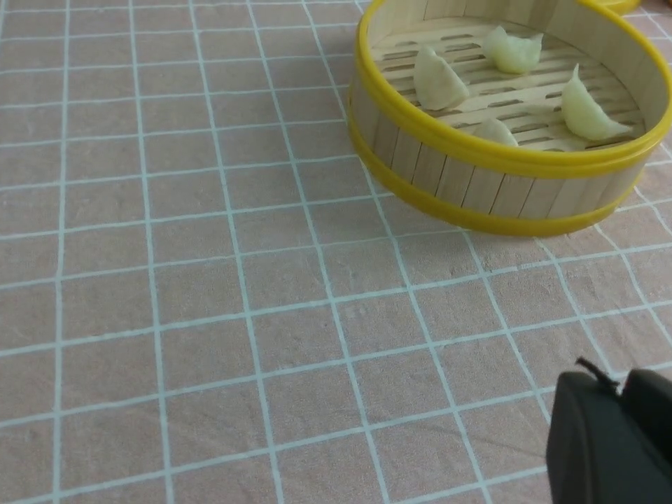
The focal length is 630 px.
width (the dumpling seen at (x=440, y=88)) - 2.9 cm
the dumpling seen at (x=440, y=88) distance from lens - 42.9 cm
